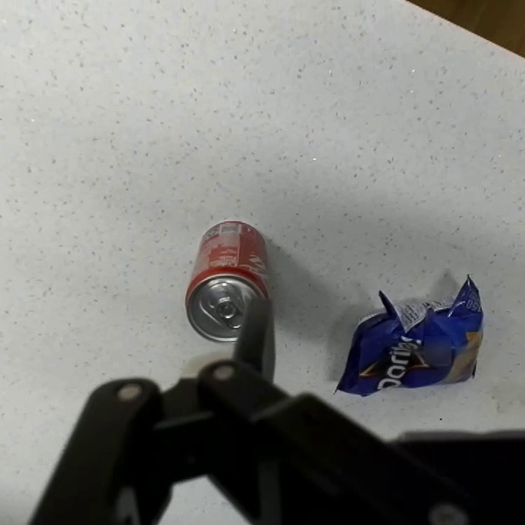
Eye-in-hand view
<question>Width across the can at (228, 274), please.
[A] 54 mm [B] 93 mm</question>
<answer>A</answer>
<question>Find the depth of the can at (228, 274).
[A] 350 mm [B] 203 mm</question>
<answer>A</answer>
